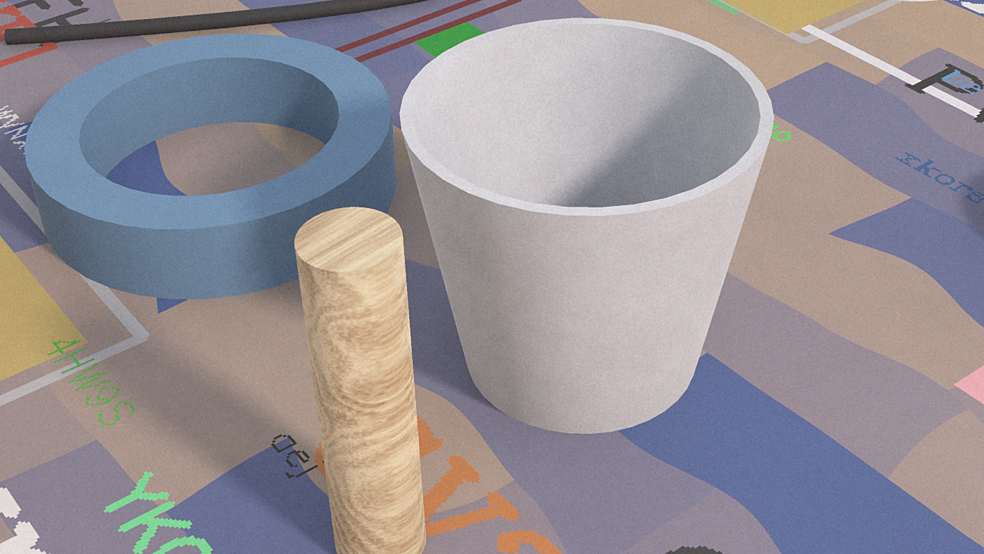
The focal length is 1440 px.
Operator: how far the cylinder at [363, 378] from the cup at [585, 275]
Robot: 2.2 inches
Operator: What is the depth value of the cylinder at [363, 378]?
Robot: 11.2 inches
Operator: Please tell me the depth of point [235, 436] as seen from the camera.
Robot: 14.0 inches
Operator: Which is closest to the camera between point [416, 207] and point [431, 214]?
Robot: point [431, 214]
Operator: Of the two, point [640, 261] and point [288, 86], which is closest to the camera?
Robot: point [640, 261]
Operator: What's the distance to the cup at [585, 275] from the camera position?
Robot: 12.3 inches
